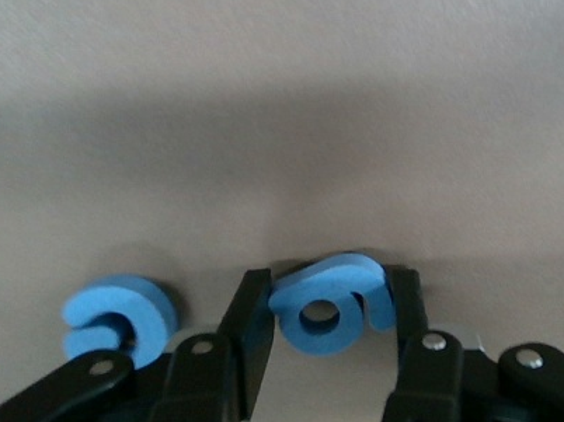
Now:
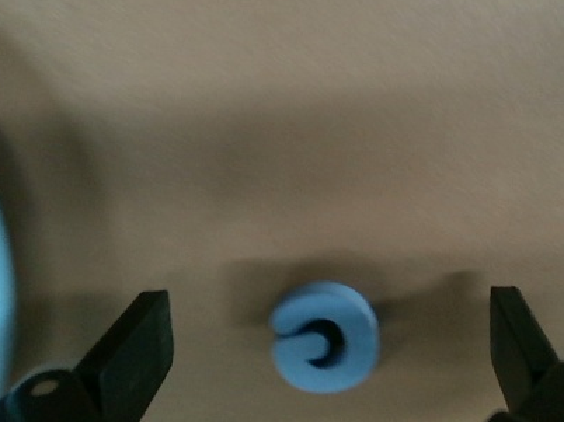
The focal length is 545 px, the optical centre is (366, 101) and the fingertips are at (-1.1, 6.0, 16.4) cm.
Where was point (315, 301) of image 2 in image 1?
[106, 294]
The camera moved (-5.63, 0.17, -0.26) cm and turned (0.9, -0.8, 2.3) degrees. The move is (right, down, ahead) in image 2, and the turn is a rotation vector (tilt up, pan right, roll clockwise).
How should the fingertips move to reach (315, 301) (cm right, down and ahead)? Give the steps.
Match in image 1: (106, 294)
Lens distortion: small
Without the rotation = (106, 294) rotated by (-0.9, 0.8, -2.3) degrees = (122, 313)
Parallax in x = 122 - 315 = -193 px
Pixels from centre = 122 - 366 = -244 px
Depth = (focal length · move right - pixels from centre · move ahead) / parallax = (545 · (-5.63) - (-244) · (-0.26)) / (-193) = (-3068.35 - 63.44) / (-193) = -3131.79 / (-193) = 16.2 cm
Right of the camera = (x - centre x) · depth / focal length = (315 - 366) · 16.2 / 545 = -1.5 cm
Down from the camera = (y - centre y) · depth / focal length = (301 - 101) · 16.2 / 545 = 5.9 cm
Offset = (right, down, depth) - fingertips = (-1.5, 5.9, 16.2) - (-1.1, 6.0, 16.4) = (-0.4, -0.1, -0.2) cm
Between the fingers? yes
